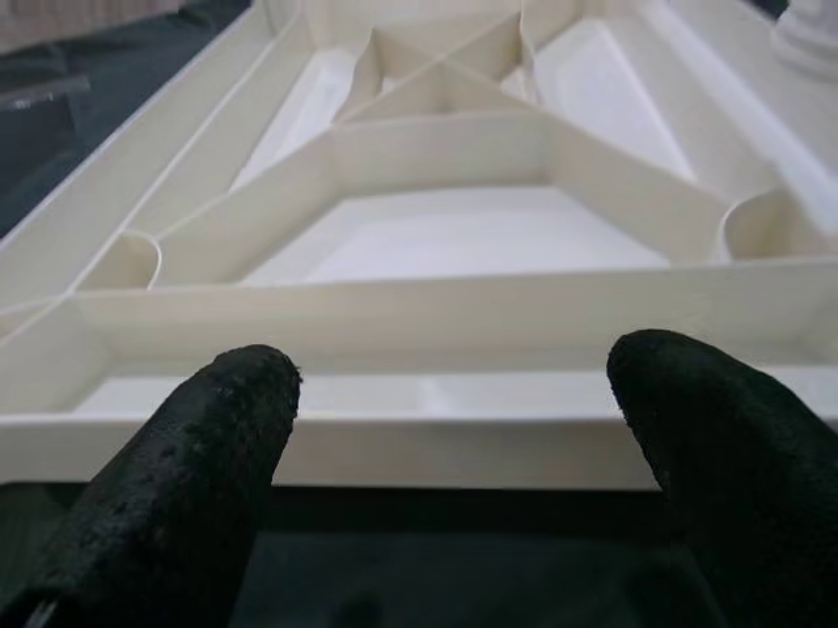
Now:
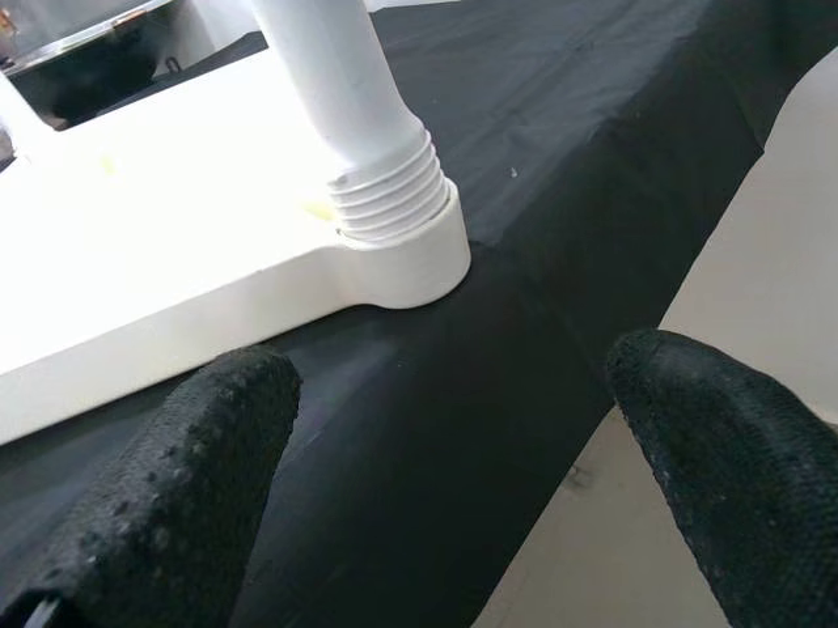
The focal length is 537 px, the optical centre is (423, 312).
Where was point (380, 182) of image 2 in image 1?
out of view
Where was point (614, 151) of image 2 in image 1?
out of view
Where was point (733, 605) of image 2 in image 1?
on the gripper
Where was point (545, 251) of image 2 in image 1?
out of view
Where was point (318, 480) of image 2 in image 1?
out of view
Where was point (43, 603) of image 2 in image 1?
on the gripper
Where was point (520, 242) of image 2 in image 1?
out of view
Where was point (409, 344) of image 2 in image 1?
out of view
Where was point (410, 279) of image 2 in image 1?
out of view
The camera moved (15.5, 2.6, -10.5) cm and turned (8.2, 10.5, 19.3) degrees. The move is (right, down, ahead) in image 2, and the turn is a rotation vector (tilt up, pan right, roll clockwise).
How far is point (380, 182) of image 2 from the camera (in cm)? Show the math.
Same point in image 1: out of view, so can't triangulate
Depth by eye ≈ 20.4 cm
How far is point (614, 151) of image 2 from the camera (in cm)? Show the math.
Same point in image 1: out of view, so can't triangulate
Depth by eye ≈ 31.3 cm
